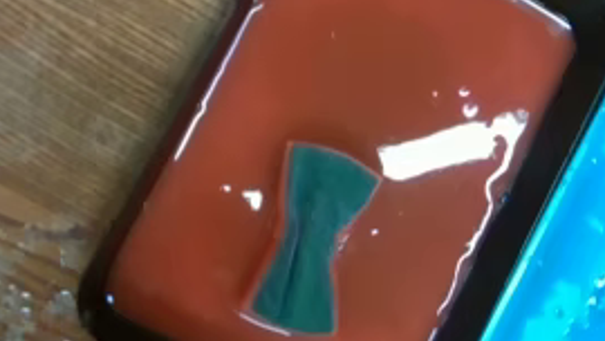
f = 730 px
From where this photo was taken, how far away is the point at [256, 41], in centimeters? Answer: 39 centimeters
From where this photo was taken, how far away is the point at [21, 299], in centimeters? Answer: 38 centimeters
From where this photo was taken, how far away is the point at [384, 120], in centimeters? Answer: 39 centimeters
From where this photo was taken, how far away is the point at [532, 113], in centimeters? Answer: 40 centimeters
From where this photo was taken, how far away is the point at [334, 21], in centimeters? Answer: 39 centimeters
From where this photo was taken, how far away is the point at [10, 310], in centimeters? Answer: 38 centimeters
